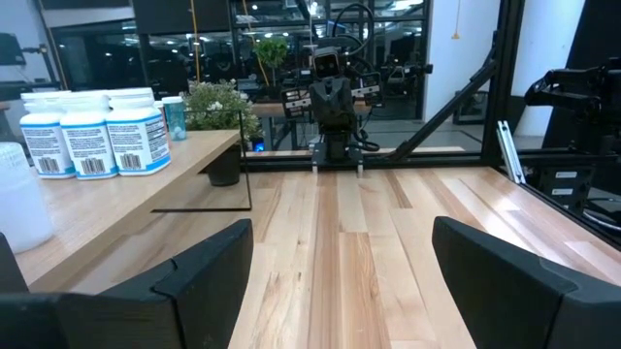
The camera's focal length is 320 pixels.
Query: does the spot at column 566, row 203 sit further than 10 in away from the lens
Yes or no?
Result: yes
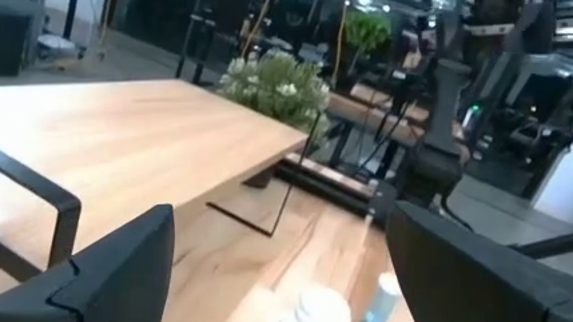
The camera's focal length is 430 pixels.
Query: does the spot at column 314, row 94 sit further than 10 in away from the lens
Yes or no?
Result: yes
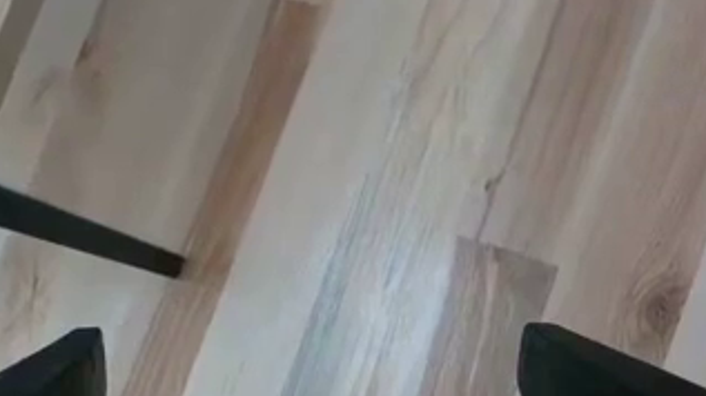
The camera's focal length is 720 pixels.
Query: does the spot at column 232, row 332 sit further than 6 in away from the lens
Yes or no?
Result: yes
